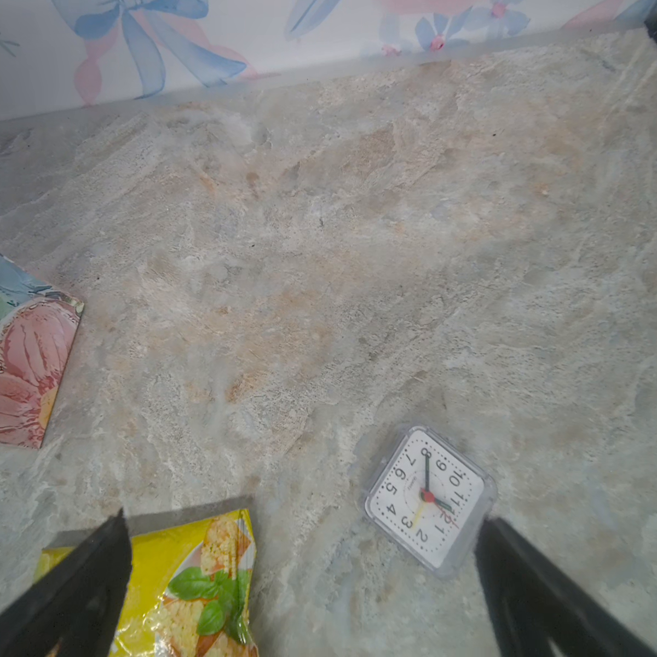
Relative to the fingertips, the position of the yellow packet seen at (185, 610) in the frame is lower.
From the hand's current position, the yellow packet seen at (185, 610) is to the left.
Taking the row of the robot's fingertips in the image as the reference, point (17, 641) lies below it.
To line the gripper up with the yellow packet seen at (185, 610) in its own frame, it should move 6.4cm to the left and 13.3cm down.
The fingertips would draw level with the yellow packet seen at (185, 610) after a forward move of 5.5cm.
